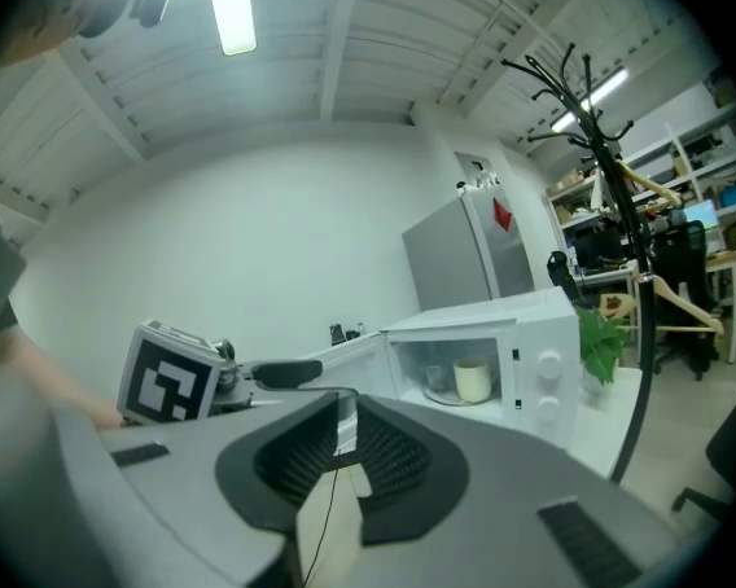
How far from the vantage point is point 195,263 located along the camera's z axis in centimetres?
95.4

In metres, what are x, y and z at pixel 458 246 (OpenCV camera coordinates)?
(0.452, -0.235, 0.931)

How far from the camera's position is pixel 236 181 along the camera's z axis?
42.65 inches

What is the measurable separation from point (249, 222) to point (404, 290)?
3.684 ft

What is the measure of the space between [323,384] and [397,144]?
6.332 ft

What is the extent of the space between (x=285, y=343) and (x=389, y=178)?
141.6cm

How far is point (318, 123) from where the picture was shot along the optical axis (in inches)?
52.30

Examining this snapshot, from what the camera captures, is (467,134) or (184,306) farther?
(467,134)

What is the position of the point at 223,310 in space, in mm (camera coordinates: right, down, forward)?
(-852, 98, 982)

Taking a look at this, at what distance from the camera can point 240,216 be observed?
1070mm

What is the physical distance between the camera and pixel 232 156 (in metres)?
1.092

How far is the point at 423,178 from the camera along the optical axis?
1.511 m

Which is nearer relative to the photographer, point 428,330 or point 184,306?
point 428,330

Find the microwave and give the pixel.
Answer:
(533,341)

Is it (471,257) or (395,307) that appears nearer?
(471,257)

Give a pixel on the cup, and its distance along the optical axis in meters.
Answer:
[469,378], 0.401 meters

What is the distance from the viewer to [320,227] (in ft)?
3.962

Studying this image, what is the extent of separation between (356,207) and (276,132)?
962mm

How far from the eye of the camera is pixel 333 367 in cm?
43.0
